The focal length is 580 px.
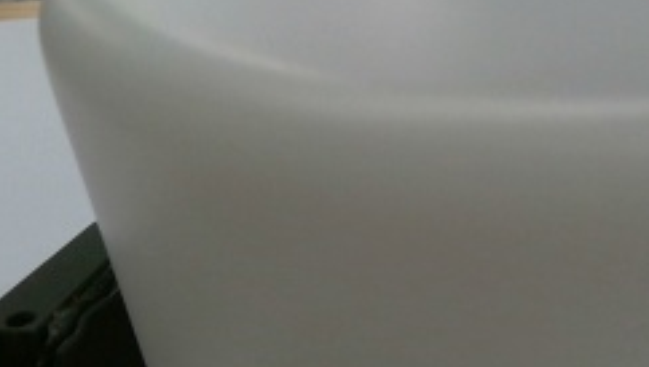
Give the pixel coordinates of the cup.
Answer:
[476,221]

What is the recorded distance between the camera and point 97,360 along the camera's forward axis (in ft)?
0.242

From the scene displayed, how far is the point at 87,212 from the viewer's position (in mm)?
220

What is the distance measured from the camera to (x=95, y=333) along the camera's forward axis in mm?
73

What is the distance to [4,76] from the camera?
11.97 inches

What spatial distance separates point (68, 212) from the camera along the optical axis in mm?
219

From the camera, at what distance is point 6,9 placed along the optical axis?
41.3cm

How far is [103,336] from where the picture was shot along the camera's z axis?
75 millimetres
